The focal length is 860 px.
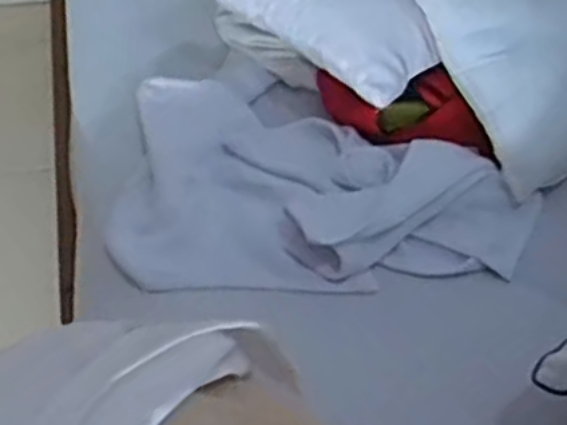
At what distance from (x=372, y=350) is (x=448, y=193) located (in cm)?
16.9

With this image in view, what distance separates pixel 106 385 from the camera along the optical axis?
47.2 centimetres

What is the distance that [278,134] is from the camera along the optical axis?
84.6cm

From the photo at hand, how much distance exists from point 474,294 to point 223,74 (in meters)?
0.362

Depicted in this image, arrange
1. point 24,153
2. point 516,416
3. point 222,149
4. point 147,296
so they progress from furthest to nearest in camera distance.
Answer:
point 24,153 > point 222,149 > point 147,296 > point 516,416

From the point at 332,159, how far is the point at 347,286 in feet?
0.489

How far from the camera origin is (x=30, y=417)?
0.472 metres

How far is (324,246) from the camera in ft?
2.397

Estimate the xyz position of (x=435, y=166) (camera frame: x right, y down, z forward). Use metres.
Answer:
(0.142, -0.043, 0.794)

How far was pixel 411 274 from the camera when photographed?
741mm

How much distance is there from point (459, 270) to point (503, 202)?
0.093m

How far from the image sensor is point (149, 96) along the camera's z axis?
2.825 ft

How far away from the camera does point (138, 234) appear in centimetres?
76.7

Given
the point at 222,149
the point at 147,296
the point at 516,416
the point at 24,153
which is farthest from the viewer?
the point at 24,153

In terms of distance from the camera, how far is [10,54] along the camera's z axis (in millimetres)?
1877

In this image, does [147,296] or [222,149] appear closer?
[147,296]

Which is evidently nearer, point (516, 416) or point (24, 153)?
point (516, 416)

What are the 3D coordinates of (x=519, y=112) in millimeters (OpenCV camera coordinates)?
(226, -95, 805)

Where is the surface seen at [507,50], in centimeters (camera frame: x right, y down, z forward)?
(21.6, -15.7, 80.9)

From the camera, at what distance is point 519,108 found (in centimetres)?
80.5

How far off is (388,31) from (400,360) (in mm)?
307

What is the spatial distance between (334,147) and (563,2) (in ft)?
0.913
